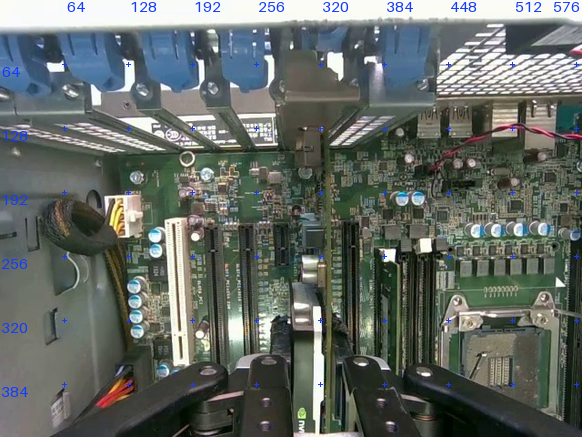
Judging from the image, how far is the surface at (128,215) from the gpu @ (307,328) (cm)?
12.1 centimetres.
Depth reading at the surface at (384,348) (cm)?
21.8 centimetres.
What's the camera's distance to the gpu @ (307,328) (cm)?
13.1 centimetres.
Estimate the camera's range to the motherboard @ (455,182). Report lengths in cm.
21.0 centimetres.
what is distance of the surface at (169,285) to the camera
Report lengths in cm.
20.6 centimetres.
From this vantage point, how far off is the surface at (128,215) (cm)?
19.4 centimetres.
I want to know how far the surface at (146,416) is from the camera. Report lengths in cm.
7.9 centimetres.
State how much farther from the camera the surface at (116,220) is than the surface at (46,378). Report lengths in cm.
3.1 centimetres.
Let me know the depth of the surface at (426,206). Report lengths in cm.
21.7 centimetres.
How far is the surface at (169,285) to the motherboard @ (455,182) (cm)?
17.8 centimetres.
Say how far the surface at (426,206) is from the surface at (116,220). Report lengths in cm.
17.7 centimetres.
